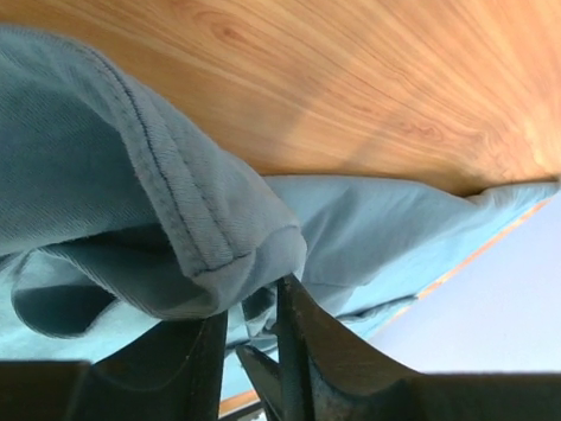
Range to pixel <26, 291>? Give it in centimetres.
around 13.4 centimetres

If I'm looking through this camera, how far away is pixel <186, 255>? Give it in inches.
around 3.6 inches

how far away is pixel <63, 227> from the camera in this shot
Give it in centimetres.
around 11.3 centimetres

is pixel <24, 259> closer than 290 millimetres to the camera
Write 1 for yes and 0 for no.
1

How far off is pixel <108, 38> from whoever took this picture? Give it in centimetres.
around 9.9 centimetres

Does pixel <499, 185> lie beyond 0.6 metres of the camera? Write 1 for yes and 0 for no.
0

